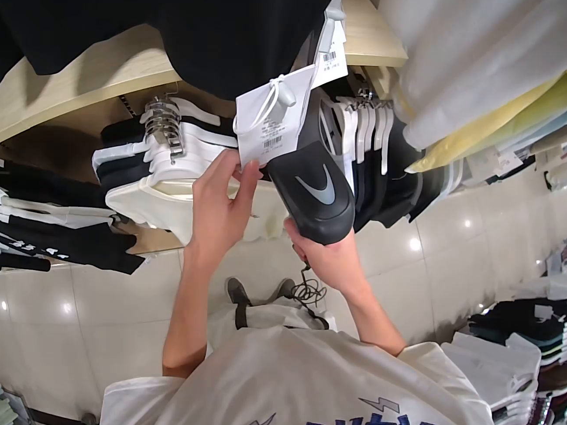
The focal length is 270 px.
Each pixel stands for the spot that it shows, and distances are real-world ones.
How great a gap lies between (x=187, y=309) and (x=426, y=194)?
79.1cm

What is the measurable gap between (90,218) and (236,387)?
70.7cm

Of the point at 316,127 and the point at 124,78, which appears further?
the point at 316,127

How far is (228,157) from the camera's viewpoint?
273 millimetres

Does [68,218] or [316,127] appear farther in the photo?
[316,127]

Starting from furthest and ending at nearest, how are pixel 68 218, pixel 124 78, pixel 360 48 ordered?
pixel 68 218
pixel 360 48
pixel 124 78

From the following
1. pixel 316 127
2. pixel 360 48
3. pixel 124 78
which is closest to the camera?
pixel 124 78

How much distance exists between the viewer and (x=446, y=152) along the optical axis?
31.5cm

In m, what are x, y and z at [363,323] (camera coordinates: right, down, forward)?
(0.119, 0.161, 0.355)

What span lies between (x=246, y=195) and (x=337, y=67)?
206 millimetres

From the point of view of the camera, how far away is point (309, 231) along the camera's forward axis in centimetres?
26.1

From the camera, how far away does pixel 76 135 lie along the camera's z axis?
1290 mm

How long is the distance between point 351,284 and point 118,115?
82.7cm

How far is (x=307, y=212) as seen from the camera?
25.9 centimetres

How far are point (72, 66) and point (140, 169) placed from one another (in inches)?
10.46

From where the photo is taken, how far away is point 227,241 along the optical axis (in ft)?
1.008

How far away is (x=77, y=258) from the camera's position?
25.65 inches

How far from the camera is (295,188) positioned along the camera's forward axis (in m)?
0.256

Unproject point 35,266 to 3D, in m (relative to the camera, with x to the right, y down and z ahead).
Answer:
(-1.352, 0.321, 0.982)

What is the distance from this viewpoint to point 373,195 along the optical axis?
70.5 cm

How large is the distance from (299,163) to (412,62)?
27.7 centimetres

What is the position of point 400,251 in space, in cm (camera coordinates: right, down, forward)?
(82.7, 27.9, 174.3)
